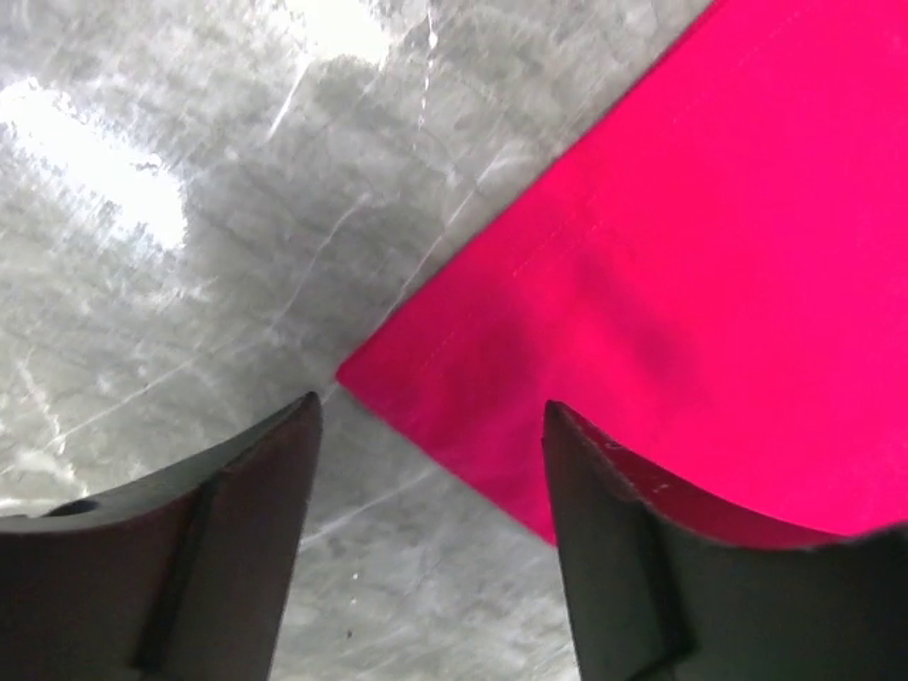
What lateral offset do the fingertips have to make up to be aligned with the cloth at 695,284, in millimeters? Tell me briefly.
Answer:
It comes to 77 millimeters right.
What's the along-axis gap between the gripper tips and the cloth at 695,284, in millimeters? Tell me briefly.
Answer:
37 millimeters from the fingertips.
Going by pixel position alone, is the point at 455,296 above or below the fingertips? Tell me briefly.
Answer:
In the image, the point at 455,296 is above the fingertips.
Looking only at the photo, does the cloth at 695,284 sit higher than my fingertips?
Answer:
Yes.
